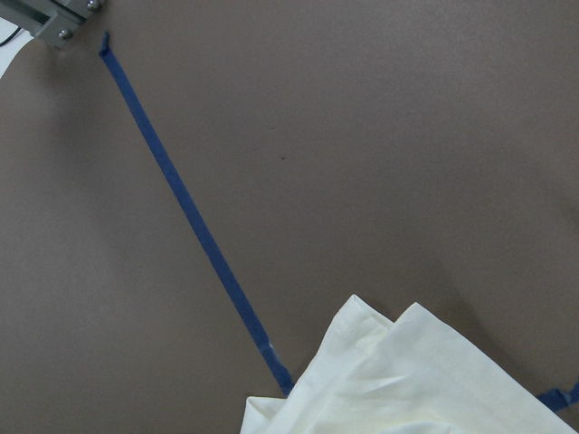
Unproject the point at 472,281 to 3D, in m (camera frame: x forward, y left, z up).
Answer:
(0.220, -0.096, -0.035)

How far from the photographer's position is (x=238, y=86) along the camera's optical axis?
0.278 metres

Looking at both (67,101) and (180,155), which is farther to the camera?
(67,101)

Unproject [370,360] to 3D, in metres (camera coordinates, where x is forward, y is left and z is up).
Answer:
(0.234, -0.045, -0.081)

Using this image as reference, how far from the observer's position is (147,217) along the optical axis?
29.8 centimetres

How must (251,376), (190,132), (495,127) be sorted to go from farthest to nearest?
(190,132)
(251,376)
(495,127)

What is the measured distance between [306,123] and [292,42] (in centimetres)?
5.4

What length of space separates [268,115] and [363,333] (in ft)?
0.479

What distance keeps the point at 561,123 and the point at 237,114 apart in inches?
7.30

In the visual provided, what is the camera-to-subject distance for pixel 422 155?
0.233m

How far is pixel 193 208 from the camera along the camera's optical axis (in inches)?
11.23

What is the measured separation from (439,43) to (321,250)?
0.441ft

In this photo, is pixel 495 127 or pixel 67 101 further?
pixel 67 101

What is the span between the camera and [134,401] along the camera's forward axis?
0.292m

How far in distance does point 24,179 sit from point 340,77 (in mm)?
272

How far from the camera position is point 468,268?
0.222 m

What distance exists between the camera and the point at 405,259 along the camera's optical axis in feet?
0.766

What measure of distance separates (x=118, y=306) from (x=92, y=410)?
7.9 centimetres

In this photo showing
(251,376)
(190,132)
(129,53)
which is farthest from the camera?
(129,53)

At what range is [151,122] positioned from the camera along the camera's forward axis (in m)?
0.303

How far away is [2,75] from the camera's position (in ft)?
1.190

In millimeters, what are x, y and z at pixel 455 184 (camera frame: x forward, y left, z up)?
(226, -89, 17)
